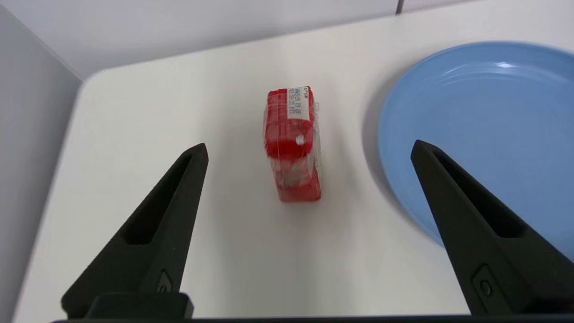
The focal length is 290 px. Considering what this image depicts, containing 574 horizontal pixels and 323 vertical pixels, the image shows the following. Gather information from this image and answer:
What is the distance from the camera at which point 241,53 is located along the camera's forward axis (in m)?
0.340

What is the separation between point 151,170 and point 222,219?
9.3cm

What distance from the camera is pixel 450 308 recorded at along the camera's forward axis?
0.200 m

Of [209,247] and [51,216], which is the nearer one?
[209,247]

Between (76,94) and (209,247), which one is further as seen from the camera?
(76,94)

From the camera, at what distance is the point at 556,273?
0.067 m

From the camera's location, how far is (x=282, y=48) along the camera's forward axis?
1.102ft

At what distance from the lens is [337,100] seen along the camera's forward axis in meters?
0.292

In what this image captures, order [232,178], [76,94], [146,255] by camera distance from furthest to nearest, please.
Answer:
[76,94] > [232,178] > [146,255]

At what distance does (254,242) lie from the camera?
237mm

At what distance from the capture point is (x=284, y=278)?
221 millimetres

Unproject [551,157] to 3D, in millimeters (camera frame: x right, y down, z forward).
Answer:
(214, -7, 236)

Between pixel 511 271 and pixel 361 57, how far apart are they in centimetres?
28.5

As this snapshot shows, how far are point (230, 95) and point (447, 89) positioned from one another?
0.219m

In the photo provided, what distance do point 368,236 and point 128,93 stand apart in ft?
1.002

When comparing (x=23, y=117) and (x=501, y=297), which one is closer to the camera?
(x=501, y=297)

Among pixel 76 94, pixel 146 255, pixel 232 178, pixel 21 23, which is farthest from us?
pixel 76 94

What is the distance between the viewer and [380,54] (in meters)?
0.314

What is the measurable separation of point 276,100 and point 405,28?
0.223 m

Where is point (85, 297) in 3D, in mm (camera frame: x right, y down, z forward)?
(-44, 28, 61)

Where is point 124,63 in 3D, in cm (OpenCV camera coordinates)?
(-21.2, -12.9, 36.4)

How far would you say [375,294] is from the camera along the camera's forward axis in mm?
209

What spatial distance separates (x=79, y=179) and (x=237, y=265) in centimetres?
18.9
